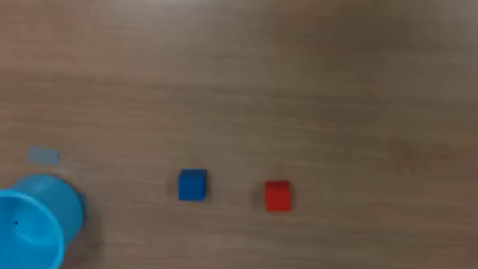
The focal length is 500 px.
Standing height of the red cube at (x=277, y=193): 3 cm
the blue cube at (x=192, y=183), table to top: 3 cm
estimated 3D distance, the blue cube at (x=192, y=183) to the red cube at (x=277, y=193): 9 cm
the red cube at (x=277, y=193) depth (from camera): 51 cm
